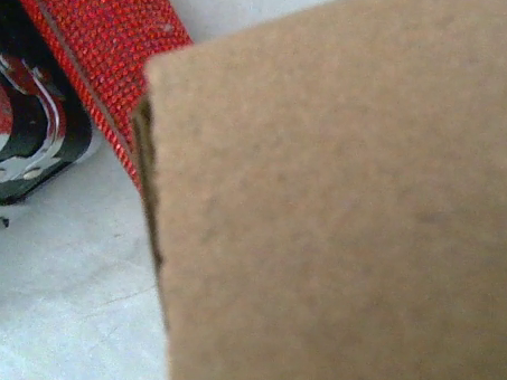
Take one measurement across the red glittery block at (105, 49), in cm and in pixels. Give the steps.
Actual size ≈ 3.7 cm
Opposite edges: (66, 73), (172, 8)
Size in the image = √((172 − 66)² + (73 − 8)²) = 124 px
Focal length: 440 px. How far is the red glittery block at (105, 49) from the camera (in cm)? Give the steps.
Distance = focal length × actual size / size in the image = 440 × 3.7 / 124 = 13.1 cm
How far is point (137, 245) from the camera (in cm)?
17.0
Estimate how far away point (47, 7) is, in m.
0.121
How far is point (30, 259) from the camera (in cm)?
17.6
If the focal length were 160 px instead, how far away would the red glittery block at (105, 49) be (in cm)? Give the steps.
Distance = focal length × actual size / size in the image = 160 × 3.7 / 124 = 4.8 cm
